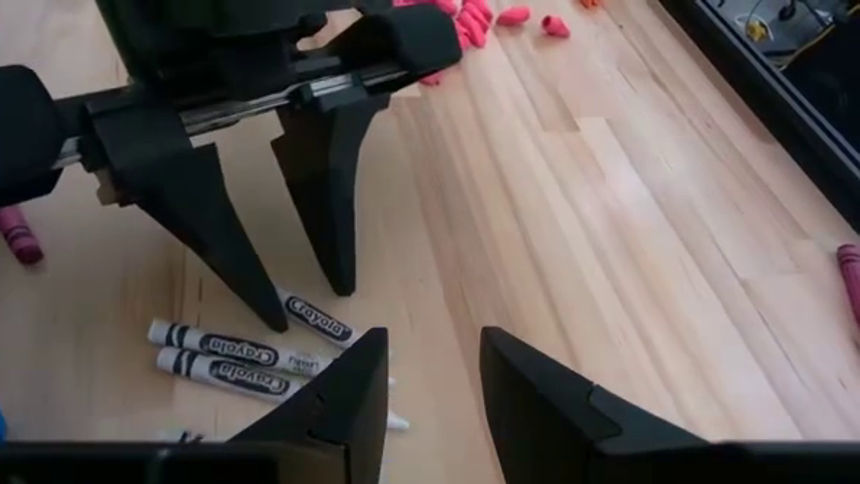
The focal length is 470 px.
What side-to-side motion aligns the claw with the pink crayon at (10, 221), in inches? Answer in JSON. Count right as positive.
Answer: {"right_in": -6.4}
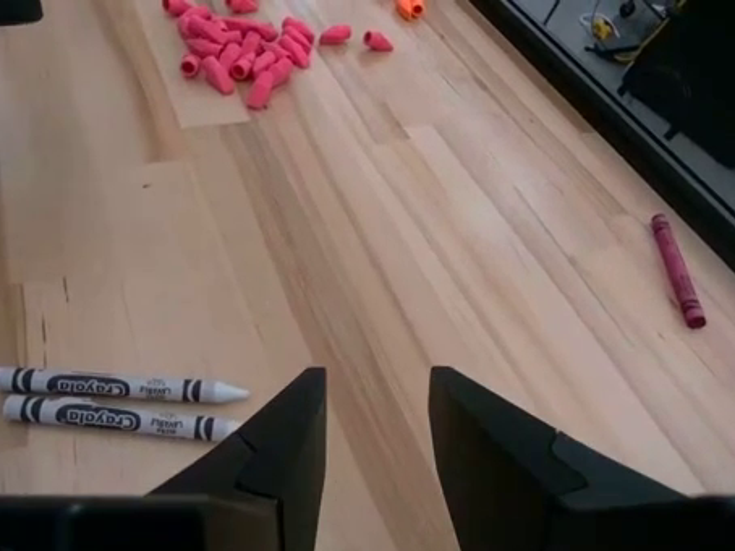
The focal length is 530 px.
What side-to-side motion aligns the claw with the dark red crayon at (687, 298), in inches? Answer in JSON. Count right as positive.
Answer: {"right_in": 7.3}
